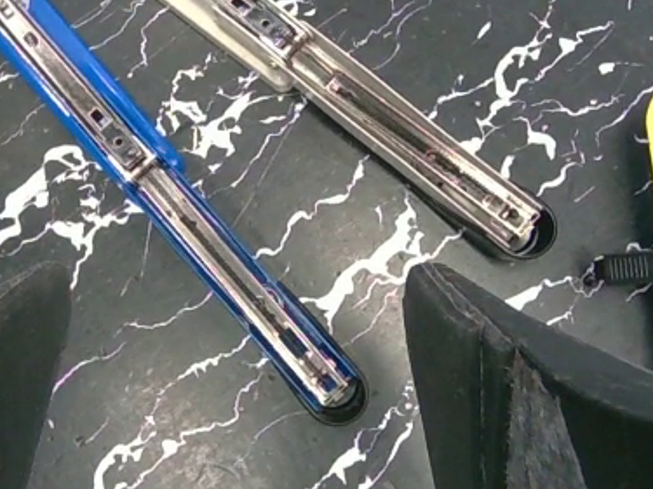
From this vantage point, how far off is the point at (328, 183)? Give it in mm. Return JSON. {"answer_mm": 325}
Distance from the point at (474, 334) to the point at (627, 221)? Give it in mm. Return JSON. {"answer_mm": 238}
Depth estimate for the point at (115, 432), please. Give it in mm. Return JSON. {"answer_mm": 313}
